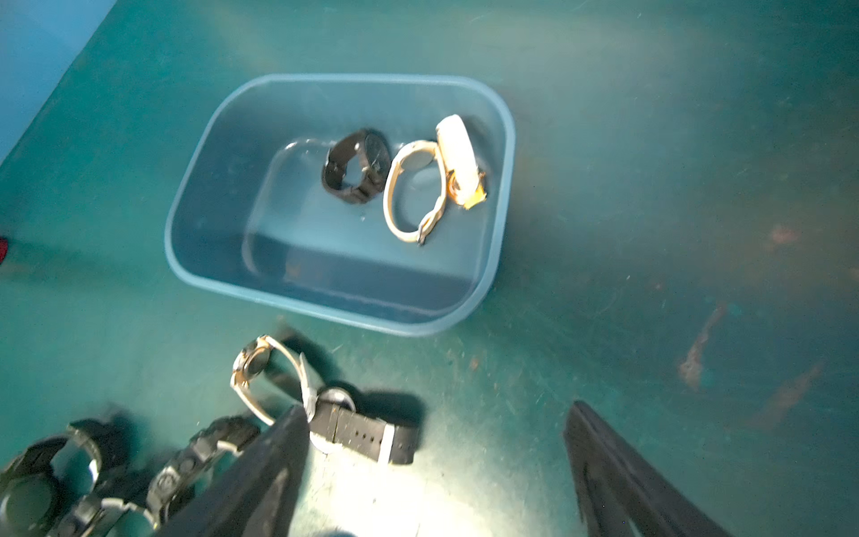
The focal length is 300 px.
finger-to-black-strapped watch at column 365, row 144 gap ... 20.7 cm.
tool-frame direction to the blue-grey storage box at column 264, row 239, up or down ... Down.
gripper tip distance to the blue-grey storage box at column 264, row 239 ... 24.7 cm.
